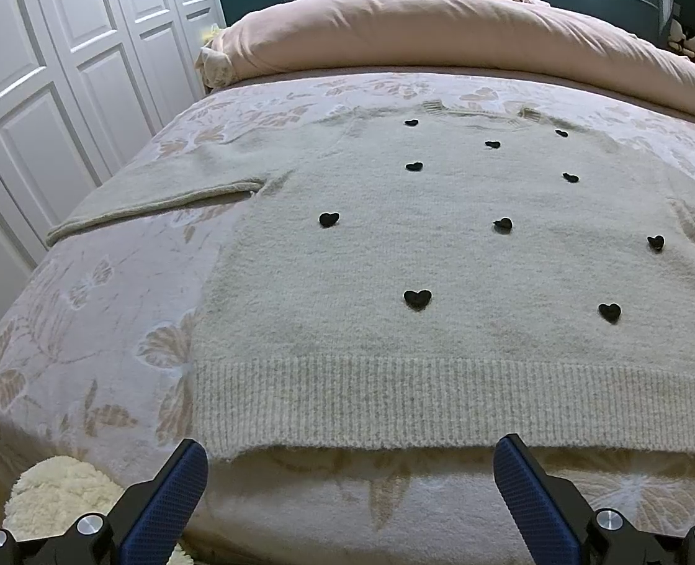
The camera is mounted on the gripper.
Question: Depth to the spot at pixel (509, 303), please. [centimeters]
Answer: ~24.5 cm.

Question: I want to know how far the floral bedspread at pixel (92, 320) is from the camera. [centimeters]
Answer: ~32.6 cm.

Question: At what distance from the camera does the spot at pixel (256, 84) appear in centimeters?
Answer: ~81.1 cm.

Question: Which has the larger distance to the camera, the spot at pixel (553, 436) or the spot at pixel (110, 150)?
Answer: The spot at pixel (110, 150).

Question: Which one is more distant from the lens: the spot at pixel (547, 413) or the spot at pixel (146, 101)?
Answer: The spot at pixel (146, 101).

Question: How far from the camera would you say the spot at pixel (670, 458) is in centimeters?
Answer: ~15.5 cm.

